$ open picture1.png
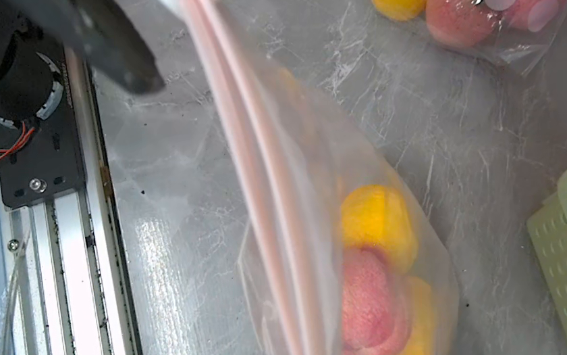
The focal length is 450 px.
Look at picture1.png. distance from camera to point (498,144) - 38.9 centimetres
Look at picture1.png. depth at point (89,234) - 42.1 centimetres
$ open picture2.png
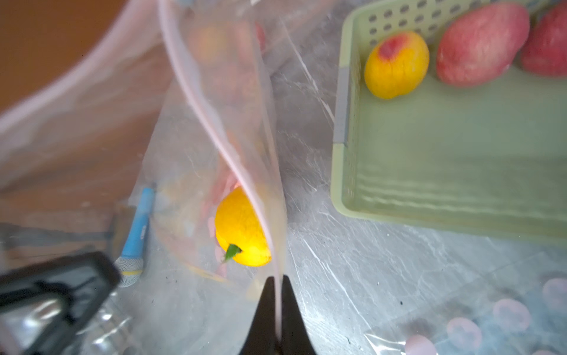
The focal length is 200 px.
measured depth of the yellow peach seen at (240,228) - 16.0 centimetres
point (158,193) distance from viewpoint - 43.2 centimetres
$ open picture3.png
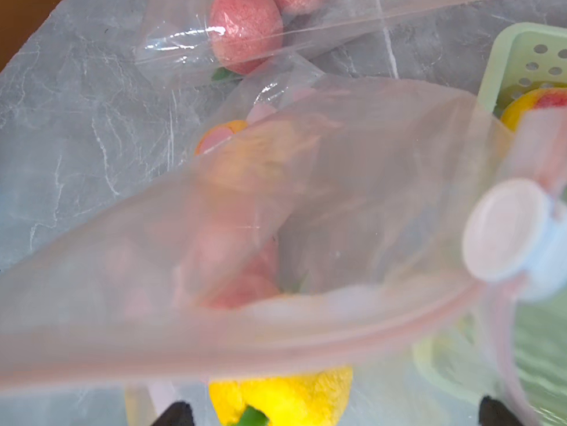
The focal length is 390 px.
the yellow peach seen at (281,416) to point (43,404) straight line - 25.7 centimetres
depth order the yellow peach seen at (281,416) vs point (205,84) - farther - point (205,84)
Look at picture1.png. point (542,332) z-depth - 33.9 centimetres
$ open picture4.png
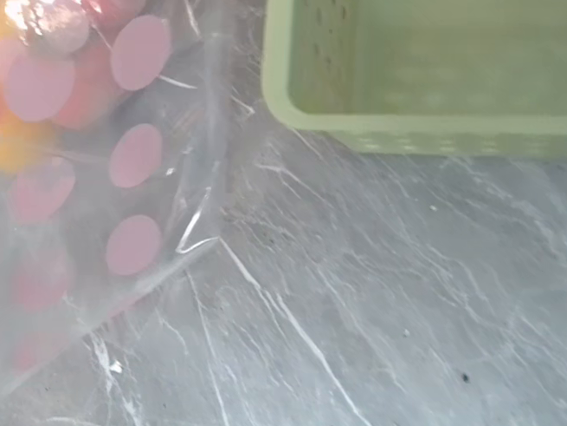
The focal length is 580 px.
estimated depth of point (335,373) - 29.0 centimetres
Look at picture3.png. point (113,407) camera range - 31.4 centimetres
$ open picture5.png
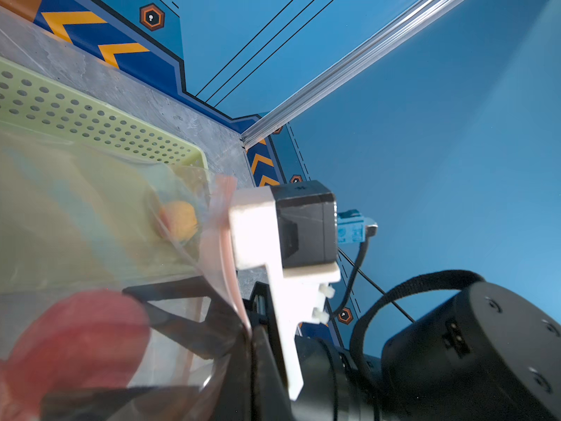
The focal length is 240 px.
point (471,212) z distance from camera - 58.6 centimetres
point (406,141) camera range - 64.7 centimetres
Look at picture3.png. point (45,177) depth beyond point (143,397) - 8.0 centimetres
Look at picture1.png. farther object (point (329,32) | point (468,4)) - point (329,32)
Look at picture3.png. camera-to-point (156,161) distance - 36.5 centimetres
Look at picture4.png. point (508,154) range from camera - 27.1 centimetres
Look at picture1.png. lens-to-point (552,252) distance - 32.4 centimetres
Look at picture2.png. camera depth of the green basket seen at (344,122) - 19.8 centimetres
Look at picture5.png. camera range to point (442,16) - 62.3 centimetres
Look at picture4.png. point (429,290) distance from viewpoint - 28.1 centimetres
